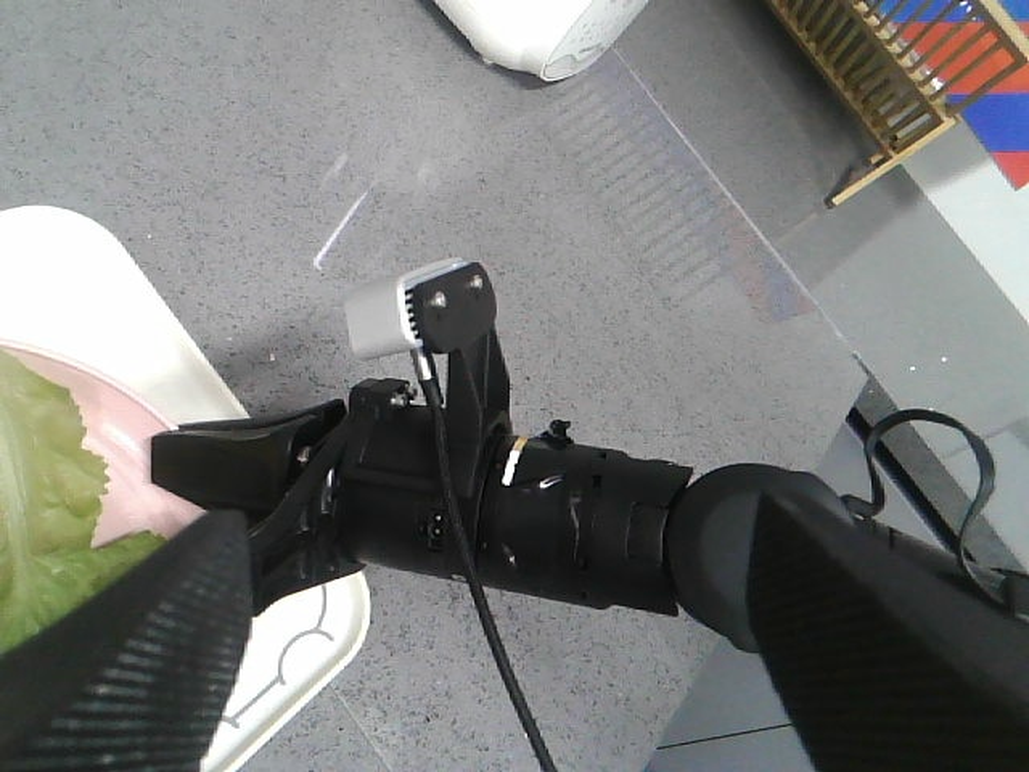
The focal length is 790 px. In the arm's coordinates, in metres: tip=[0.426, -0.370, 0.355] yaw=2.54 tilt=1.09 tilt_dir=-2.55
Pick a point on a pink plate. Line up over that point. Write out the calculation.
Pink plate: pixel (122, 425)
Spot straight below the gripper: (66, 761)
Gap right in the image ≈ -0.021 m (as if seen from straight overhead; perspective puts the point's pixel right of the landing spot)
Gap up in the image ≈ 0.118 m
Image right, in the arm's axes = (cos(yaw), sin(yaw)) = (cos(2.54), sin(2.54)) = (-0.824, 0.566)
Image up, in the arm's axes = (-sin(yaw), cos(yaw)) = (-0.566, -0.824)
Move = gap right * image right + gap up * image up = -0.021 * (-0.824, 0.566) + 0.118 * (-0.566, -0.824) = (-0.049, -0.109) m
Goal = tip + move = (0.426, -0.370) + (-0.049, -0.109) = (0.377, -0.479) m
Distance to move = sqrt((-0.049)^2 + (-0.109)^2) = 0.120 m
Lined up before the move (within 0.02 m)? 0.120 >= 0.02, so no
